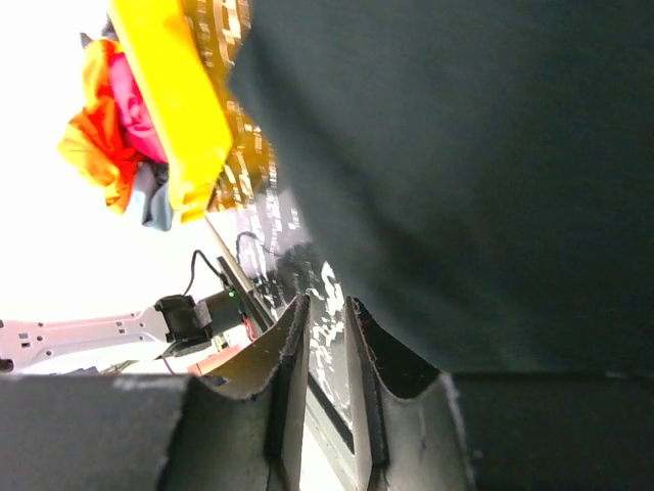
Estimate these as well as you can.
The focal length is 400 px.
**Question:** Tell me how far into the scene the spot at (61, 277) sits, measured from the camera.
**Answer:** I'd say 31.3 in.

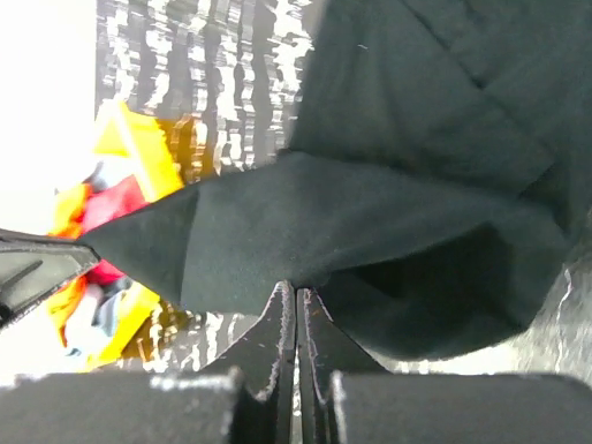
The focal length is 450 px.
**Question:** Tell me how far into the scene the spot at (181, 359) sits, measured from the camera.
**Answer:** I'd say 24.0 in.

